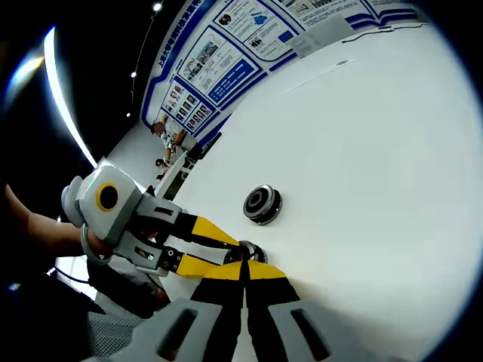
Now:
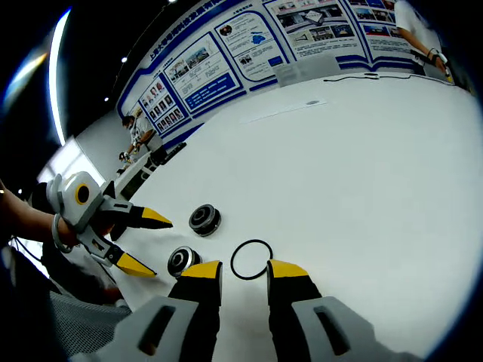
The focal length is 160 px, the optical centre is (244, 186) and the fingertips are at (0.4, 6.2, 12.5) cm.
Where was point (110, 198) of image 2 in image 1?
[151, 197]
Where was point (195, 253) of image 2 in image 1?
[256, 247]
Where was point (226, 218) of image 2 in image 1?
[288, 198]
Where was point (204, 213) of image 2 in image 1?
[261, 197]
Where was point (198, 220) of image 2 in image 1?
[255, 206]
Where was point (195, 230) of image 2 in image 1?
[253, 218]
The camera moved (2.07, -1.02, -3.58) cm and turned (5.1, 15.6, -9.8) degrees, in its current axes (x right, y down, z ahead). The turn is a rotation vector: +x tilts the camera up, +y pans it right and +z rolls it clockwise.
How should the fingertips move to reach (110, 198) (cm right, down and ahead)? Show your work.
Match in image 1: (151, 197)
Lens distortion: too large to triangulate
Depth by eye ≈ 19.2 cm
Right of the camera ≈ -21.7 cm
Down from the camera ≈ 2.0 cm
From the fingertips = (right, down, depth) - fingertips = (-21.7, 2.0, 19.2) - (0.4, 6.2, 12.5) = (-22.1, -4.2, 6.7) cm
Would closing now pinch that exact spot? no
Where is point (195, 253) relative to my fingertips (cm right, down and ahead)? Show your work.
Match in image 1: (256, 247)
Lens distortion: too large to triangulate
Depth by eye ≈ 16.9 cm
Right of the camera ≈ -5.8 cm
Down from the camera ≈ 7.8 cm
From the fingertips = (right, down, depth) - fingertips = (-5.8, 7.8, 16.9) - (0.4, 6.2, 12.5) = (-6.2, 1.6, 4.4) cm
Would closing now pinch that exact spot? no
